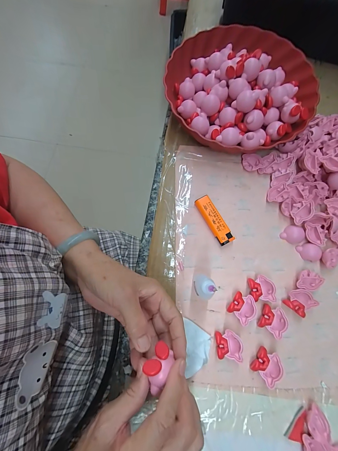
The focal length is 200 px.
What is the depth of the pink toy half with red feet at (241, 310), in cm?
27.5
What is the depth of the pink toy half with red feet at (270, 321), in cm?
27.2
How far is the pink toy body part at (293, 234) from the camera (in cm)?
30.7
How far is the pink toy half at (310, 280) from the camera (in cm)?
28.7
